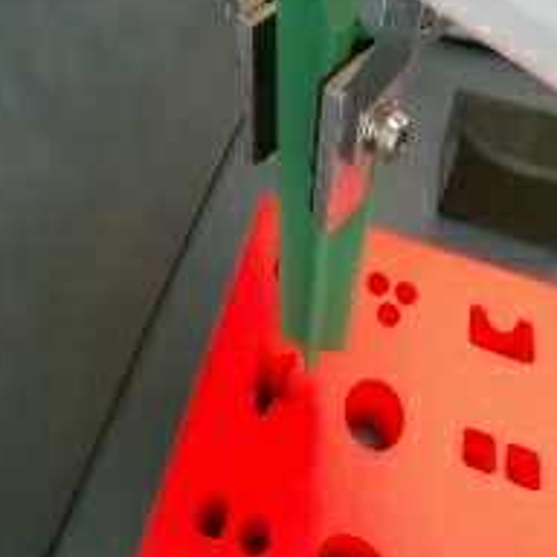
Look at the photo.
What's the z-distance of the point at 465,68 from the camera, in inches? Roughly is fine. Roughly 21 inches from the viewpoint.
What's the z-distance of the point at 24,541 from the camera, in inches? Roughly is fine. Roughly 11 inches from the viewpoint.
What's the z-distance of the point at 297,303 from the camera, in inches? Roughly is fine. Roughly 8 inches from the viewpoint.
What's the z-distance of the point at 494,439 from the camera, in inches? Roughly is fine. Roughly 11 inches from the viewpoint.
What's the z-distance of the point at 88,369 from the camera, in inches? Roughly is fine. Roughly 12 inches from the viewpoint.
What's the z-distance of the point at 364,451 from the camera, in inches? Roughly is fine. Roughly 10 inches from the viewpoint.
